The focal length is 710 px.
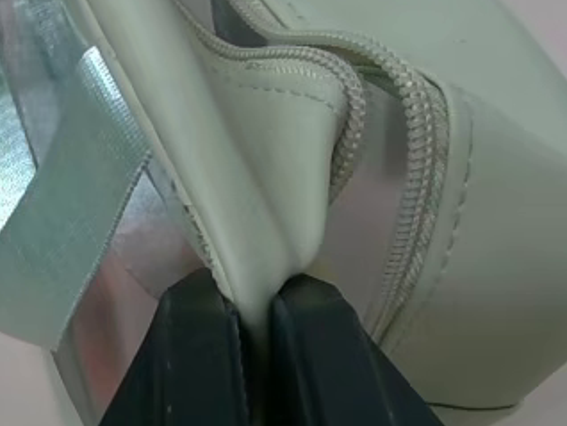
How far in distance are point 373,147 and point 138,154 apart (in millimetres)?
33

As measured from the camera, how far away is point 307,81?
0.100 m

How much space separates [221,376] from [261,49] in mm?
56

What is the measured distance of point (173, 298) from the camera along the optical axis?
0.259 ft

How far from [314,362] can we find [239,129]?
38 mm

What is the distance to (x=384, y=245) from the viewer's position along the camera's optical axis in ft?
0.331

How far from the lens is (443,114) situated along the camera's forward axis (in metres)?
0.100

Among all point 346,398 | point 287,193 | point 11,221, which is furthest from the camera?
point 11,221

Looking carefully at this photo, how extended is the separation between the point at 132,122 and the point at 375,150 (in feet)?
0.112

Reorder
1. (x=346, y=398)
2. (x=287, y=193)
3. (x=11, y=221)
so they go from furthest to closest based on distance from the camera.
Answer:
(x=11, y=221)
(x=287, y=193)
(x=346, y=398)

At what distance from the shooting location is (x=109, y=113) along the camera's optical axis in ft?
0.339

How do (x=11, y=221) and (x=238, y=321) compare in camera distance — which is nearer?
(x=238, y=321)

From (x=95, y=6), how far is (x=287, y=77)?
0.031 m

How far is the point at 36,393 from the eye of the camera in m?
0.215

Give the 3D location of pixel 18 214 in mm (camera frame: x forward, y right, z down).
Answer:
(129, -51, 0)

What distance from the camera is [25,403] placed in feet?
0.695

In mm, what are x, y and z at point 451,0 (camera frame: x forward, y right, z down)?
(141, 32, -41)

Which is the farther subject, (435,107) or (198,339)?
(435,107)

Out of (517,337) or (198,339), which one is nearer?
(198,339)

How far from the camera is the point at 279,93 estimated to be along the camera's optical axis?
0.330ft

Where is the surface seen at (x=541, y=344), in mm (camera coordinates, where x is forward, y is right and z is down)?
(122, 41, 22)

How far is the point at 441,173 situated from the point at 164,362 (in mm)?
49

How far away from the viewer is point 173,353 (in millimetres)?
70
